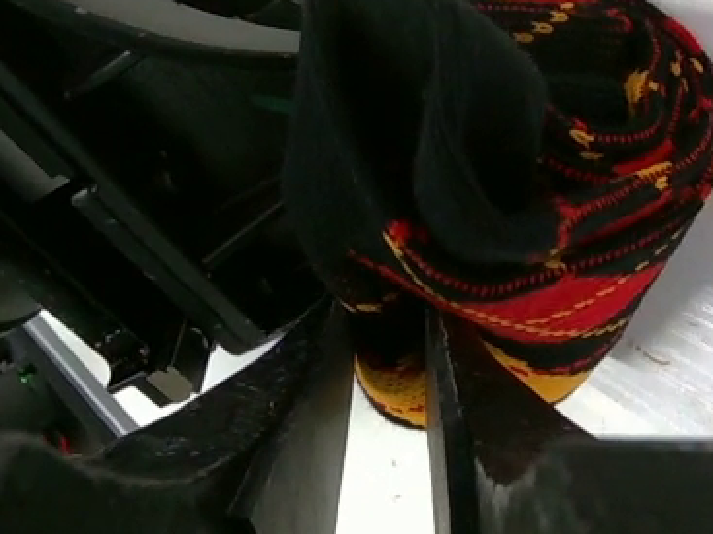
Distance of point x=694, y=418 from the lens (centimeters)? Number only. 16.9
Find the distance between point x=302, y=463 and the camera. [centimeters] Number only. 10.6
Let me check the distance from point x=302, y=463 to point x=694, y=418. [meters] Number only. 0.105
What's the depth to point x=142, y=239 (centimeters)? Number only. 14.2
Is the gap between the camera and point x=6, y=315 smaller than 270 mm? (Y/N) Y
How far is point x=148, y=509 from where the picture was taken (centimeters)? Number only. 5.1
